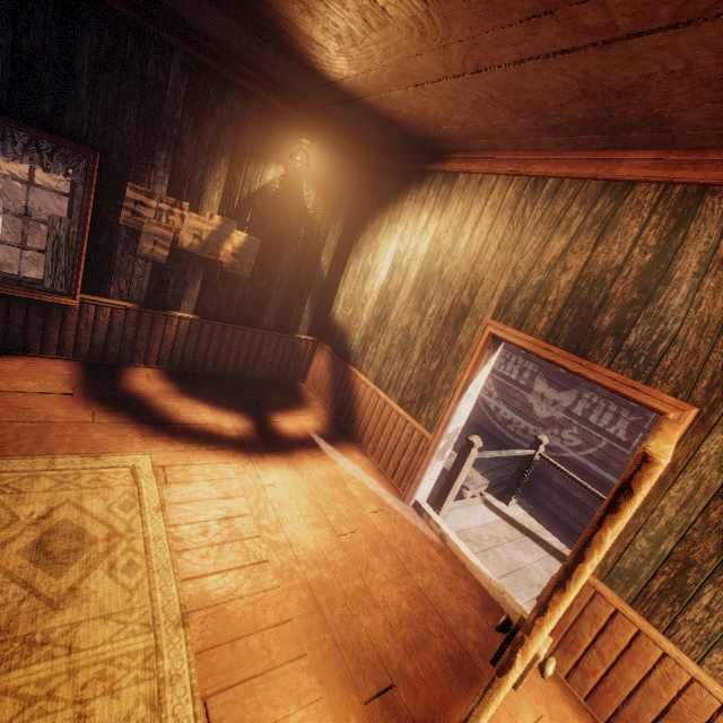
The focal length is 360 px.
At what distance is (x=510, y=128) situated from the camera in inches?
128

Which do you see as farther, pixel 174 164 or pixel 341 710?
pixel 174 164

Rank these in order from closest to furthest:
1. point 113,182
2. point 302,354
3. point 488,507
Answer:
point 113,182
point 488,507
point 302,354

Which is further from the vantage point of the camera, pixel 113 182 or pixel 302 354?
pixel 302 354

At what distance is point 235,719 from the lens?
1940mm

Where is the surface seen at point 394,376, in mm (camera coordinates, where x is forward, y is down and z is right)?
(4797, 202, 442)

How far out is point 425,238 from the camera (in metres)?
4.66

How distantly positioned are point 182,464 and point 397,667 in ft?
8.26

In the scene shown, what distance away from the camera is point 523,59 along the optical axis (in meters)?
2.31

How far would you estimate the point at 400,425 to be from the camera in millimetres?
4555

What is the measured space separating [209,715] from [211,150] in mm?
5192

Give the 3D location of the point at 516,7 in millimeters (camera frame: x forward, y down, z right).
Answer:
(1935, -1895, 831)

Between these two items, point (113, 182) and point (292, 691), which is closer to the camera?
point (292, 691)

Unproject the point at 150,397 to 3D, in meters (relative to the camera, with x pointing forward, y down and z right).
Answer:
(4.43, 0.44, -2.58)

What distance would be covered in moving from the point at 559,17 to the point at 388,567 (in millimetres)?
4009

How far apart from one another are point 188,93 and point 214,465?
4.12 m

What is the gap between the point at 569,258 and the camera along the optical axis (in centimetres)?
322

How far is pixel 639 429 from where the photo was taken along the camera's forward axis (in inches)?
289

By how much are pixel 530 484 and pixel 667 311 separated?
7.38m

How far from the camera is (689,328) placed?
2525 mm

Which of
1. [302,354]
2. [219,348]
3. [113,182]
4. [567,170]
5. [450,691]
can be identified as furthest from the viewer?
[302,354]

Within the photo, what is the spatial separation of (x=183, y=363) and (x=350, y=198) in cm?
354

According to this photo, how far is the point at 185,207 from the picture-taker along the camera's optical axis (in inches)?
177
